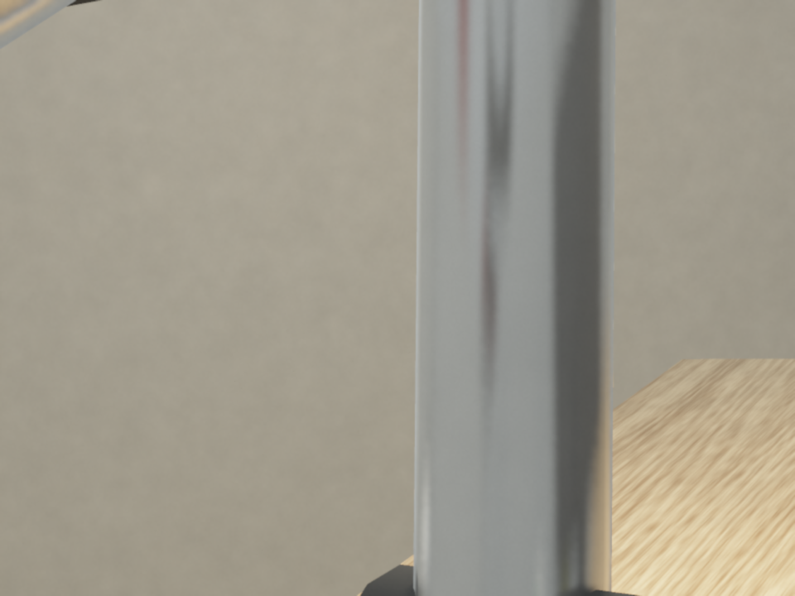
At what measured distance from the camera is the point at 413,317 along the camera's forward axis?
2.693 metres

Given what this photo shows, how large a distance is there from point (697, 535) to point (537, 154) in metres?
0.713

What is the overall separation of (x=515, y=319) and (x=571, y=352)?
0.023m

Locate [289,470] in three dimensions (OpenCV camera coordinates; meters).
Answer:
(-0.195, 0.311, 2.704)

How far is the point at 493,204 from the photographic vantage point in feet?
1.652

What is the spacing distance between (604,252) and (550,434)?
6.7 centimetres

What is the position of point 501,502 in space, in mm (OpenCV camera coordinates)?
(35, 69, 501)

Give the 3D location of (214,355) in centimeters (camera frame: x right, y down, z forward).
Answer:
(-32.3, 10.2, 265.1)

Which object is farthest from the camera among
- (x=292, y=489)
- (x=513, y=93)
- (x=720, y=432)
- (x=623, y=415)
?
(x=292, y=489)

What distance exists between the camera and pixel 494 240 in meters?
0.503

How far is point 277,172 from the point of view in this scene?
8.587 ft

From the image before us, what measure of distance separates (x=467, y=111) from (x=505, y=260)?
0.053 metres

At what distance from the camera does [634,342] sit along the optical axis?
2.762m

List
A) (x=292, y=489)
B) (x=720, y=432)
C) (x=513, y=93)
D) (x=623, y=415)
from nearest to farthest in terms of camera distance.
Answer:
(x=513, y=93)
(x=720, y=432)
(x=623, y=415)
(x=292, y=489)

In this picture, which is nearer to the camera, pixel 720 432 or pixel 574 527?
pixel 574 527

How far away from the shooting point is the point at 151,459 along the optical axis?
2664 mm

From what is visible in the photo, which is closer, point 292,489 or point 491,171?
point 491,171

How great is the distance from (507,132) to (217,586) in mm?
2318

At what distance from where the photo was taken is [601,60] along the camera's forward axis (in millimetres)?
517

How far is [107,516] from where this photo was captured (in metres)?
2.668

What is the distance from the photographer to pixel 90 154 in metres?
2.566

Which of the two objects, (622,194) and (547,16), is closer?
(547,16)

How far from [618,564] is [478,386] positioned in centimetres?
65.0
